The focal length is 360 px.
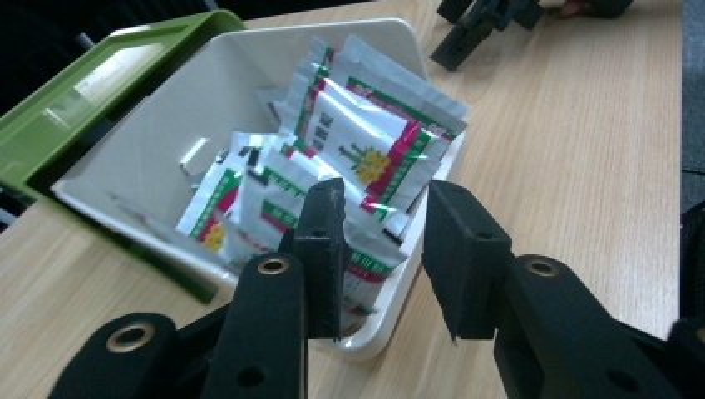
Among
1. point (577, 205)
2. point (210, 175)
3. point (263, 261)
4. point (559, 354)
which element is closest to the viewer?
point (559, 354)

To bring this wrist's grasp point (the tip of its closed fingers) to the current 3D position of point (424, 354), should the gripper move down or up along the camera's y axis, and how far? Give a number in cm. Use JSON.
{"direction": "down", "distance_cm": 7.0}

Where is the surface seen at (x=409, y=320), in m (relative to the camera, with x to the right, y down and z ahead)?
(0.031, 0.064, 0.193)

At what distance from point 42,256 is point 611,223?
47.5 centimetres

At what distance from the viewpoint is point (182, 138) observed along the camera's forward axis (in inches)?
8.55

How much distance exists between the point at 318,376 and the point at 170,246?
0.114 m

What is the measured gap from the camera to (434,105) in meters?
0.173

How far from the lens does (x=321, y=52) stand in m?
0.186

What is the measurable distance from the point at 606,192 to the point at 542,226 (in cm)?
4.1

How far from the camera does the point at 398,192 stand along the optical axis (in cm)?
18.4

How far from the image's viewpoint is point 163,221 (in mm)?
214

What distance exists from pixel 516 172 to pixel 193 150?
0.665 feet

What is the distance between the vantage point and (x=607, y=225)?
0.618 ft

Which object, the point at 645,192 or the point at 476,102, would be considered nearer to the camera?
the point at 645,192

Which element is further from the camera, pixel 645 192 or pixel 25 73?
pixel 25 73

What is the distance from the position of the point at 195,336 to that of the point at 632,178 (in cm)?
23.1

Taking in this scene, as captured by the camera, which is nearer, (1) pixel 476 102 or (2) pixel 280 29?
(2) pixel 280 29

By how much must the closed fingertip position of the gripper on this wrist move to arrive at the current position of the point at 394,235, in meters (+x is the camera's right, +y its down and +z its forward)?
(0.011, 0.009, 0.059)

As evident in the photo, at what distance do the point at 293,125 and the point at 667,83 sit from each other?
0.239 m

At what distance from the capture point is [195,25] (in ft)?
0.685

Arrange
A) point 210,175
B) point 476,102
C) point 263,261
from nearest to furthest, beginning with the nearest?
point 263,261 → point 210,175 → point 476,102

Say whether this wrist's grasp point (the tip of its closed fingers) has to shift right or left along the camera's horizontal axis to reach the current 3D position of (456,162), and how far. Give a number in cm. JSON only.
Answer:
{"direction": "right", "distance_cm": 4.4}

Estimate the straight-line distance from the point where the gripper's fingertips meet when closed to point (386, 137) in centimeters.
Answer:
7.1

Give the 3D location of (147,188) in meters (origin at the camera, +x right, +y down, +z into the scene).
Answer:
(-0.116, -0.006, 0.203)

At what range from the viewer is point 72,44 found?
921 mm

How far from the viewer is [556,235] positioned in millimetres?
194

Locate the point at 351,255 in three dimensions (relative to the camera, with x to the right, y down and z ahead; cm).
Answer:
(0.0, 2.2, 14.2)
